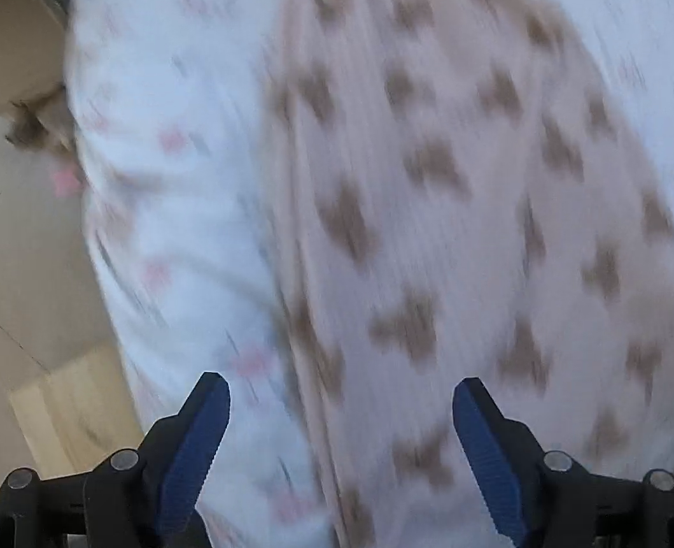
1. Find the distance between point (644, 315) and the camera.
Roughly 25.0 cm.
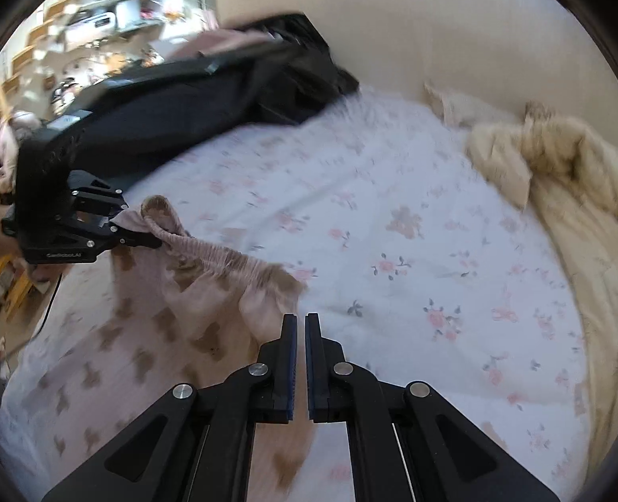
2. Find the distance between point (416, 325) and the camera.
Roughly 24.2 cm.
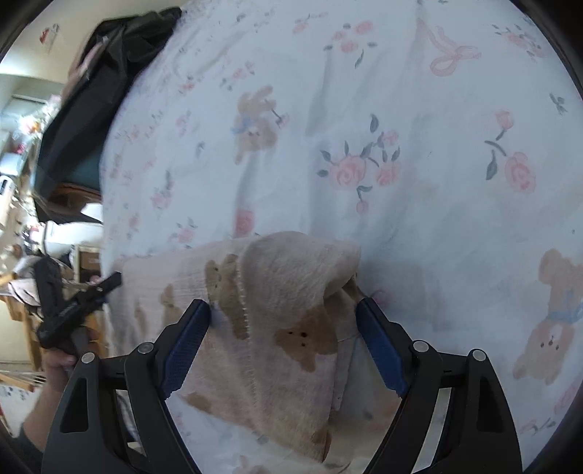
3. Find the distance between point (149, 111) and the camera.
Roughly 32.5 cm.
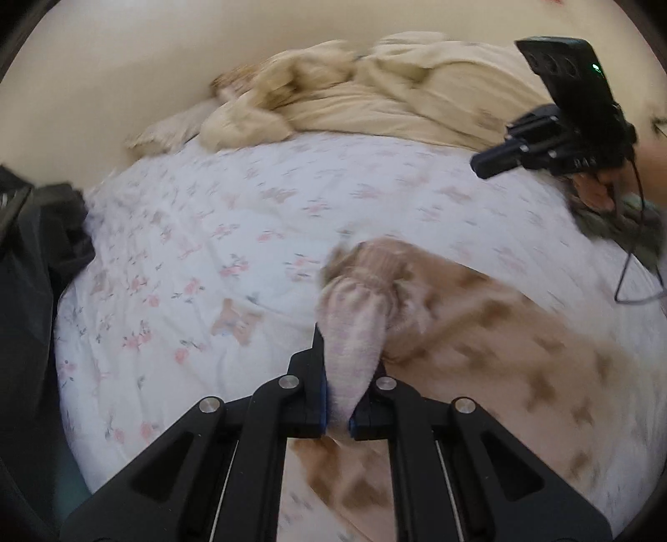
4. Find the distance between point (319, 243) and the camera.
Roughly 36.4 cm.
